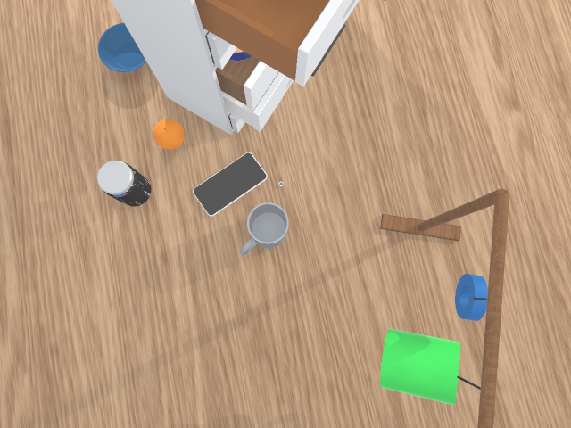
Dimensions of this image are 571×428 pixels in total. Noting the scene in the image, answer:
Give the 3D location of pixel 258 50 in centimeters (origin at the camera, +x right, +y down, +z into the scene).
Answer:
(-3.3, -19.7, 51.9)

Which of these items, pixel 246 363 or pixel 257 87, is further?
pixel 246 363

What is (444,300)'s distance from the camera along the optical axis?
85.8 cm

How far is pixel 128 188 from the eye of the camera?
772 millimetres

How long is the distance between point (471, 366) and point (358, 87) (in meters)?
0.610

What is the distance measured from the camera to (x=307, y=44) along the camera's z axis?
1.508 feet

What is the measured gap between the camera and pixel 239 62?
2.394ft

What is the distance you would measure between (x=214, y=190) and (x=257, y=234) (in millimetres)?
125

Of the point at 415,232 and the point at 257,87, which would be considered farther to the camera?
the point at 415,232

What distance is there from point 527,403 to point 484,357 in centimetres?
42.4

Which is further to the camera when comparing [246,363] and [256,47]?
[246,363]

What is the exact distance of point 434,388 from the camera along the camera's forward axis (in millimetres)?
616

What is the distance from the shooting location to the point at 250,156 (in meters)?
0.890

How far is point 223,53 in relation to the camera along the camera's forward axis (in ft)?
1.982

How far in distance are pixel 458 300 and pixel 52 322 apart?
0.739 meters

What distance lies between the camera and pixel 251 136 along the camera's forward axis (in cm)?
90.5

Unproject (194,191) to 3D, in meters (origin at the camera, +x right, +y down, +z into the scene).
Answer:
(-0.185, -0.046, 0.876)
